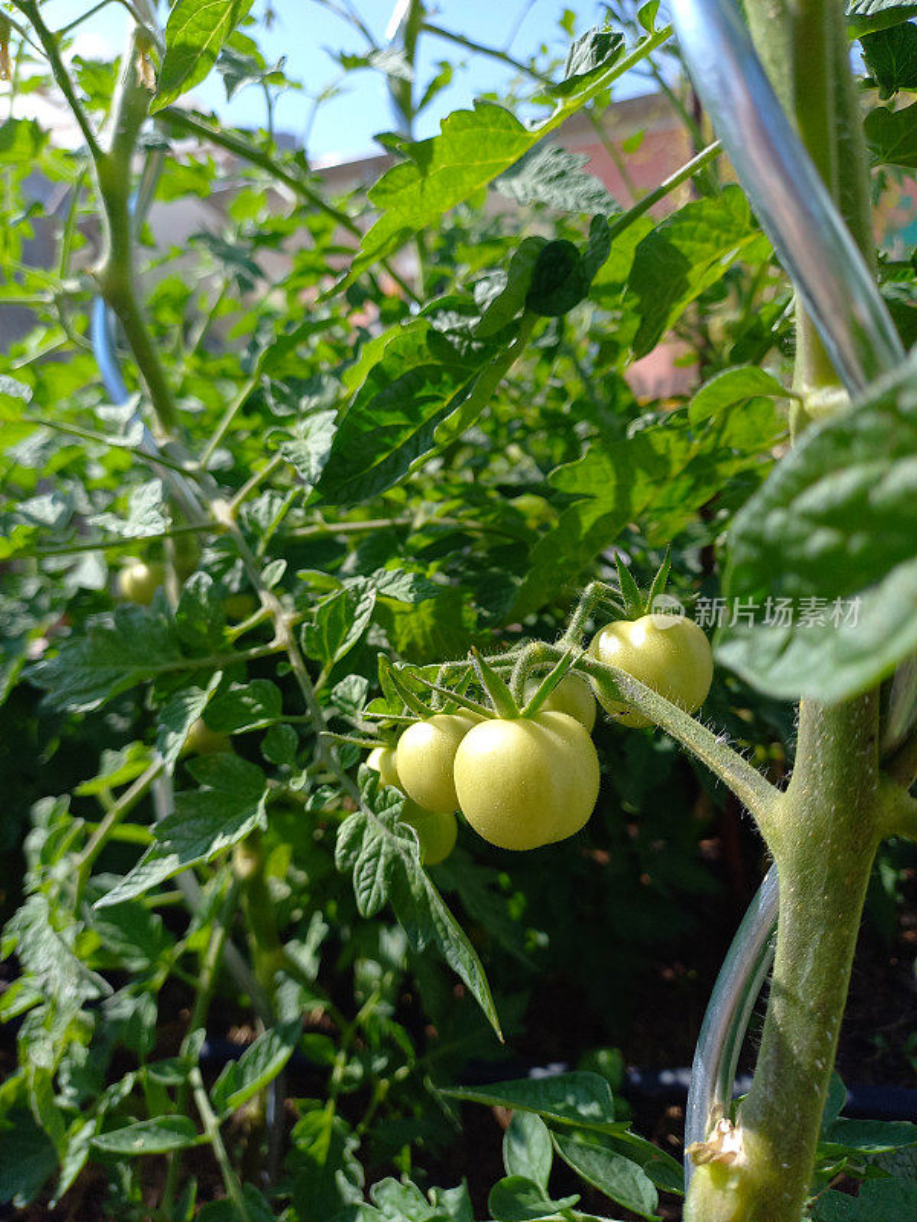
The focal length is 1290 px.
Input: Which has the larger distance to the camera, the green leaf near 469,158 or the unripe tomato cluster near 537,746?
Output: The green leaf.
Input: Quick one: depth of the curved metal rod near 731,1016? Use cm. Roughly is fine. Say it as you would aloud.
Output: Thirty-two centimetres.
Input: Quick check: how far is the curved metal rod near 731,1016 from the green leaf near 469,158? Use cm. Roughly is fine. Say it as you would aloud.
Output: Twenty-four centimetres.
